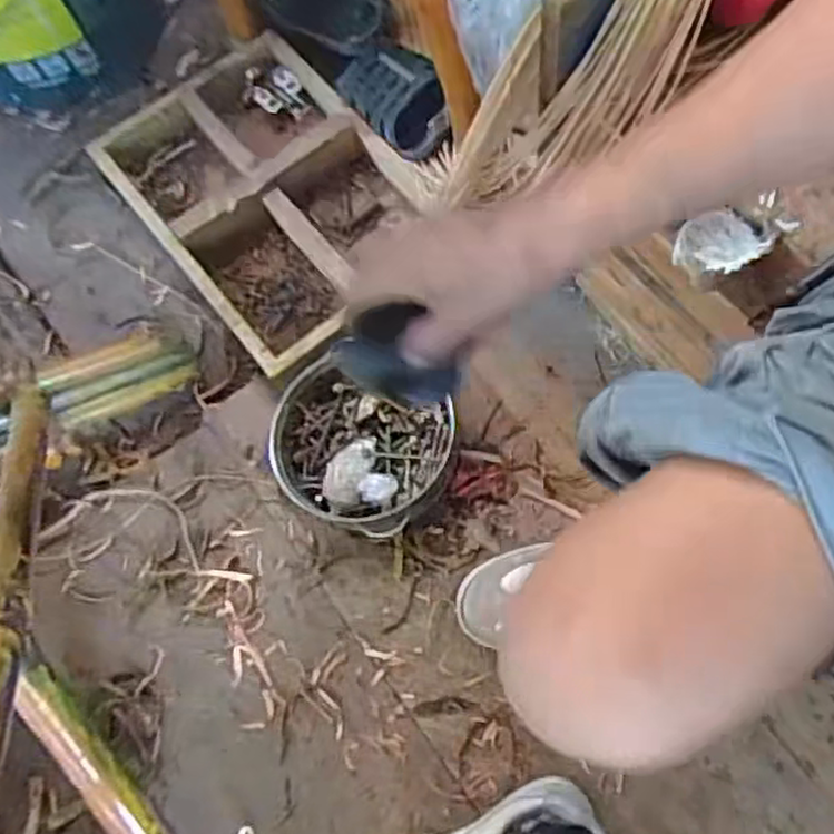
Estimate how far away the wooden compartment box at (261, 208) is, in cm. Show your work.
Endpoints: (142, 106), (329, 337)
Real span ≈ 32.4 cm
Span in the image = √((329 - 142)² + (337 - 106)²) = 297 px
Focal length ≈ 810 px
Depth = focal length · real span / span in the image = 810 · 32.4 / 297 = 88.4 cm
